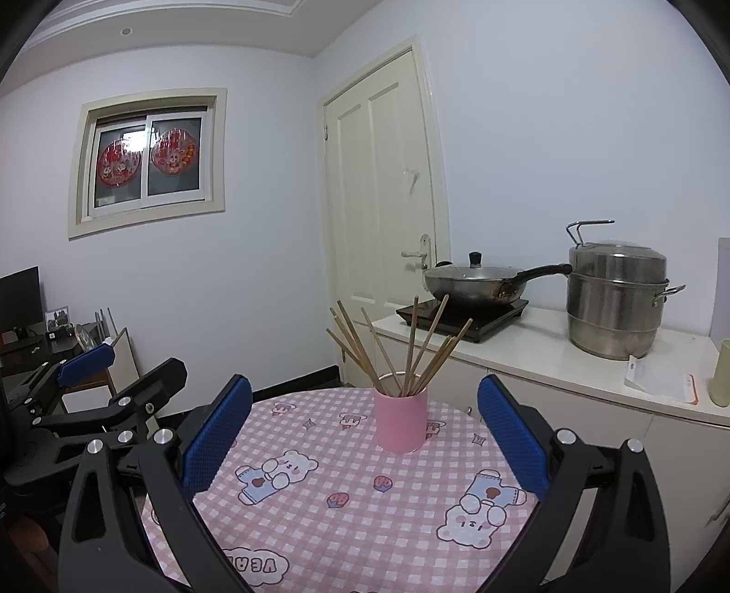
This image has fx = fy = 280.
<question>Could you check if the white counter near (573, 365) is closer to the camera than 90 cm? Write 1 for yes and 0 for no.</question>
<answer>1</answer>
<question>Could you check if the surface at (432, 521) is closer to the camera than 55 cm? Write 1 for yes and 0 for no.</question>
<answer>1</answer>
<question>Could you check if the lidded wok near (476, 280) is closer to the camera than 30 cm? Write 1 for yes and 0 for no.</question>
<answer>0</answer>
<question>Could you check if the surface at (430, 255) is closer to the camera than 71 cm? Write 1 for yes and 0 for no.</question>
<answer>0</answer>
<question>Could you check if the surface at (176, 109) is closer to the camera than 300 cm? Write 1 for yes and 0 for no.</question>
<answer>1</answer>
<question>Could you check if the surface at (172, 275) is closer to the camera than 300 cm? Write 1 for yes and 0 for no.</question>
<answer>1</answer>
